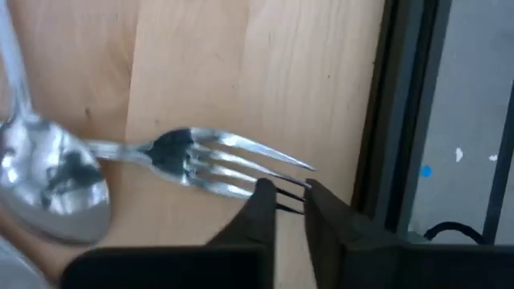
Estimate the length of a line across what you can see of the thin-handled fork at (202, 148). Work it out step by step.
True span ≈ 2.5 cm
Endpoints: (193, 185), (207, 128)
Span in pixels = √((207 − 193)² + (185 − 128)²) = 59 px
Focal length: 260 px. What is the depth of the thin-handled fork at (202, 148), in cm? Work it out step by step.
Distance = focal length × true span / span in pixels = 260 × 2.5 / 59 = 11.0 cm
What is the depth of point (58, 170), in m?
0.104
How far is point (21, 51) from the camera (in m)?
0.100
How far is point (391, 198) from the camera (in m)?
0.117
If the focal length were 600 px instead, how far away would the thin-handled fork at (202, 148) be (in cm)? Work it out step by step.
Distance = focal length × true span / span in pixels = 600 × 2.5 / 59 = 25.4 cm
